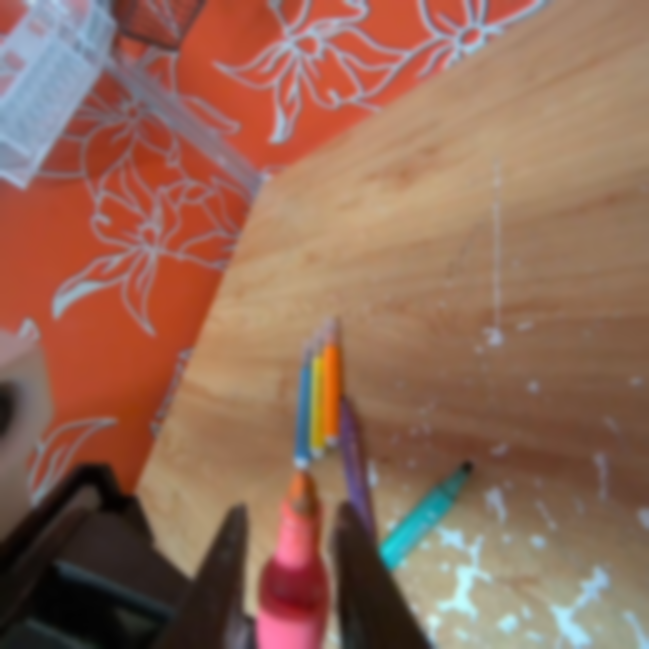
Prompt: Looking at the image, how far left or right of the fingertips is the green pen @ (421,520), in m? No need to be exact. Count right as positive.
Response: 0.09

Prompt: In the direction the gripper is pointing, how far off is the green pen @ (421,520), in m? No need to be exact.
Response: 0.10

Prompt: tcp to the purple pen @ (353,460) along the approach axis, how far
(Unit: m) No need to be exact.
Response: 0.16

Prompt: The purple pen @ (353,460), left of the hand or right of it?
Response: right

